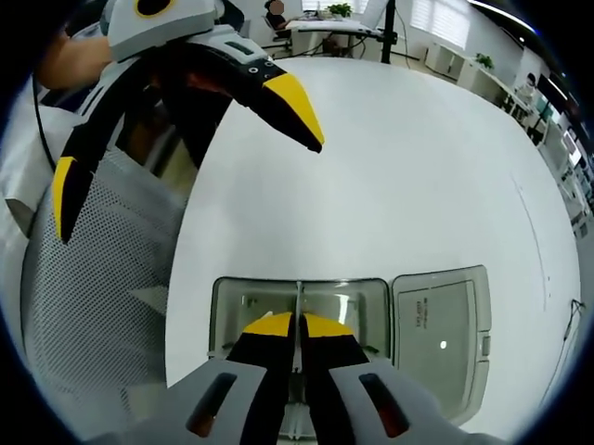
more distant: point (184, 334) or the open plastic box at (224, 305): Point (184, 334)
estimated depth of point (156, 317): 16.4 cm
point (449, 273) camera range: 12.1 cm
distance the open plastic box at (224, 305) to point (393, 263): 14.4 cm
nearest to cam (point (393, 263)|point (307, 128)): Point (307, 128)
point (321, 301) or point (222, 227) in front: Point (321, 301)
